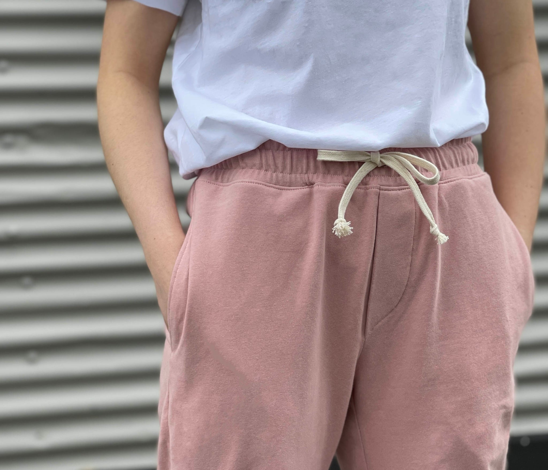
**How long is it, the elastic waistband at (340, 172)? Reply in plain English.**
It's about 29.0 cm long.

